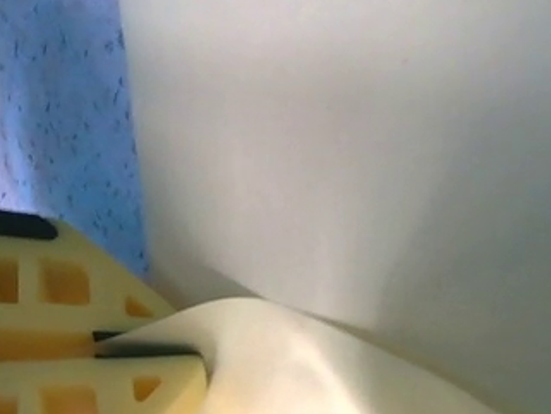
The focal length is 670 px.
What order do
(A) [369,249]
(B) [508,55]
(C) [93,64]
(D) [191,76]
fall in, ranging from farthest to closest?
(C) [93,64]
(D) [191,76]
(A) [369,249]
(B) [508,55]

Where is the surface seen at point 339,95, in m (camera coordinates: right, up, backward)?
(0.009, 0.016, -0.095)

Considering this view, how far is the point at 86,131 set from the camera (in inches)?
6.03

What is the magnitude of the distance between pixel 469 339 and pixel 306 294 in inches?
1.15

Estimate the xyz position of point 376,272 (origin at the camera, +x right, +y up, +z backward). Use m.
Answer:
(0.014, -0.009, -0.097)

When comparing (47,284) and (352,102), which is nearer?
(352,102)

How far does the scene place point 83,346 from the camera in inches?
4.77

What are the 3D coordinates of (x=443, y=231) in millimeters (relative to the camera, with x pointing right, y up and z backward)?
(21, -3, -88)

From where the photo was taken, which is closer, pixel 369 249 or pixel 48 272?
pixel 369 249

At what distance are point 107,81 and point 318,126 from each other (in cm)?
6.1

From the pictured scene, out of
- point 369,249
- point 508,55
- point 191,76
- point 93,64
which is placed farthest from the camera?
point 93,64

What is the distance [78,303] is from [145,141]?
1.37 inches

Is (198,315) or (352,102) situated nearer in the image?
(352,102)

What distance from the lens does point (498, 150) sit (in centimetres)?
7.9

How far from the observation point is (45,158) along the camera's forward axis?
174mm

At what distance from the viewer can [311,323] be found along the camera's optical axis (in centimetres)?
10.9

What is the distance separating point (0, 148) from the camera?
0.197 metres

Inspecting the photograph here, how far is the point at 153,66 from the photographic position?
127 millimetres

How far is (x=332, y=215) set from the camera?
0.332ft

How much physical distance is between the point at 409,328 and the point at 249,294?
0.035 metres

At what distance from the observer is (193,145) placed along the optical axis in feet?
0.405

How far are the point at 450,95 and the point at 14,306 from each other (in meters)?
0.082
